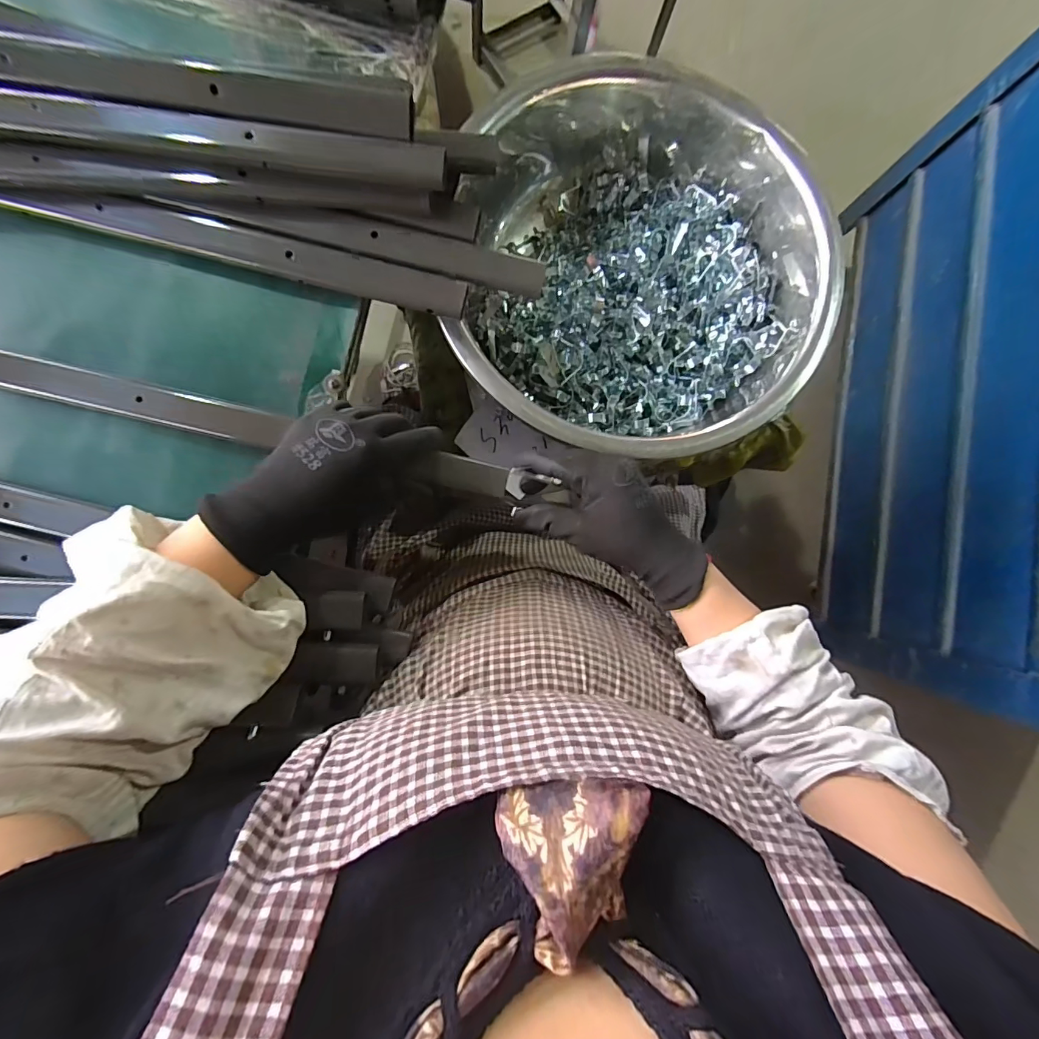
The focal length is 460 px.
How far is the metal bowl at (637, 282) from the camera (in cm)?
46.5
